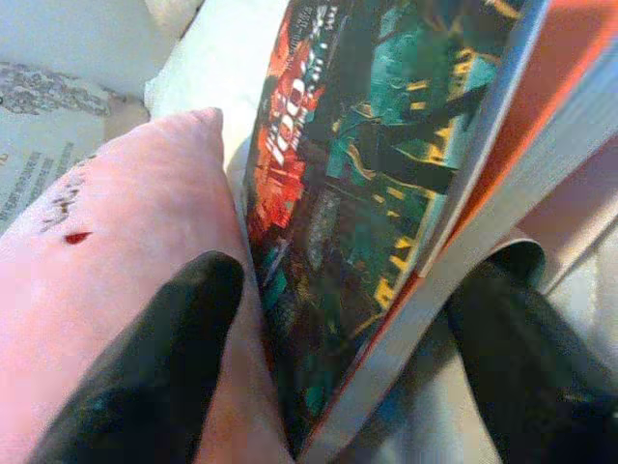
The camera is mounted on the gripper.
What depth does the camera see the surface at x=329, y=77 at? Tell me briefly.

Measured from the camera, the surface at x=329, y=77 is 12.8 centimetres away.

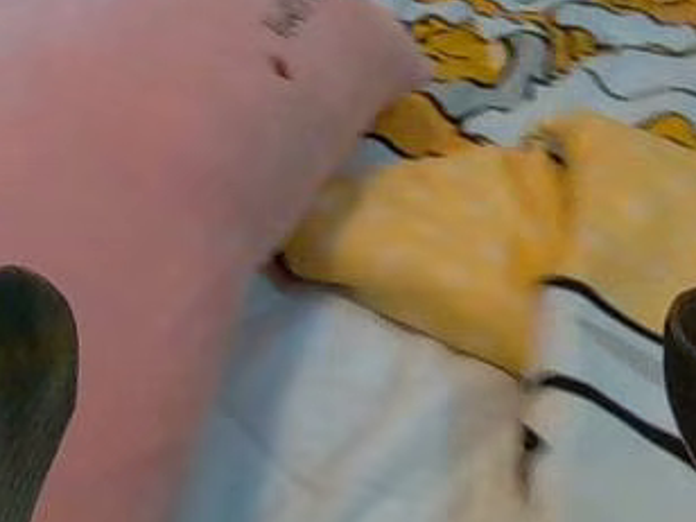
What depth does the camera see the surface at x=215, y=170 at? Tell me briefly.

Measured from the camera, the surface at x=215, y=170 is 28.4 centimetres away.

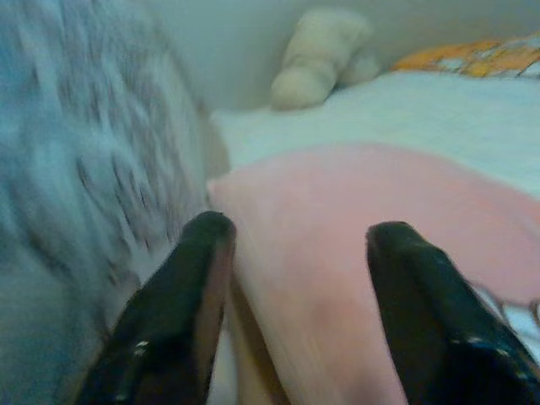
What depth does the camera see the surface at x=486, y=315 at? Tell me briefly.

Measured from the camera, the surface at x=486, y=315 is 6.2 centimetres away.

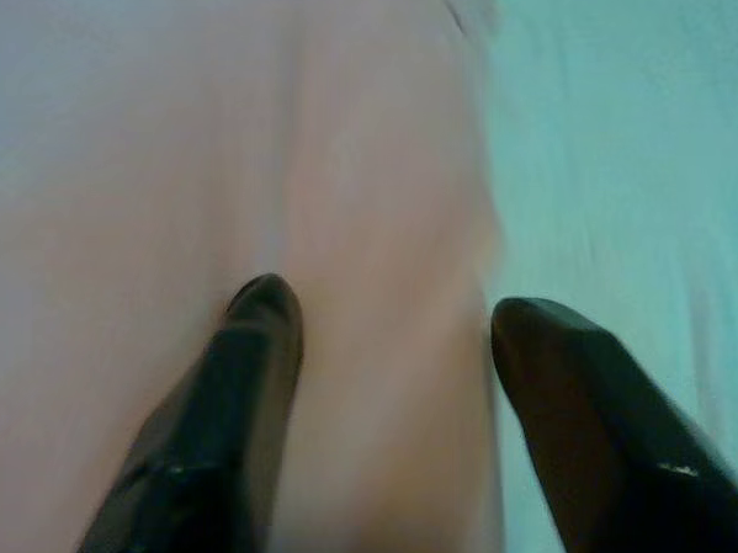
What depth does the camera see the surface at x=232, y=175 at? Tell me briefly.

Measured from the camera, the surface at x=232, y=175 is 11.1 centimetres away.

